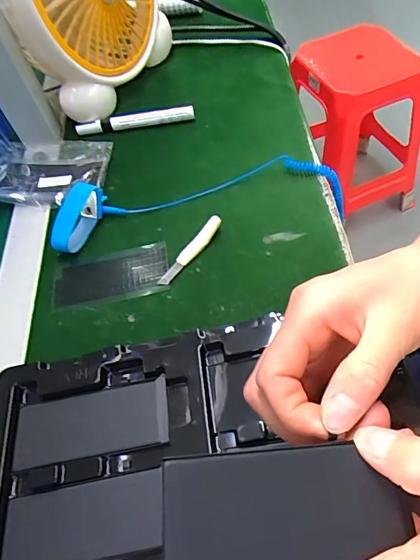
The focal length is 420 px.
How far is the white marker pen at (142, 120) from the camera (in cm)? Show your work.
Edges: (75, 130), (194, 112)
Physical span parallel to the image plane ≈ 14.6 cm
Apparent span = √((194 − 75)² + (130 − 112)²) = 120 px
Distance from the camera = focal length × physical span ÷ apparent span = 420 × 14.6 ÷ 120 = 51.1 cm
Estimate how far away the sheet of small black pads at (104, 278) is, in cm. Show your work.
Edges: (53, 290), (169, 264)
Physical span parallel to the image plane ≈ 11.3 cm
Apparent span = √((169 − 53)² + (290 − 264)²) = 119 px
Distance from the camera = focal length × physical span ÷ apparent span = 420 × 11.3 ÷ 119 = 39.9 cm
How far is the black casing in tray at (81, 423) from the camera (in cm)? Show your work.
Edges: (15, 440), (167, 408)
Physical span parallel to the image plane ≈ 10.2 cm
Apparent span = √((167 − 15)² + (440 − 408)²) = 155 px
Distance from the camera = focal length × physical span ÷ apparent span = 420 × 10.2 ÷ 155 = 27.6 cm
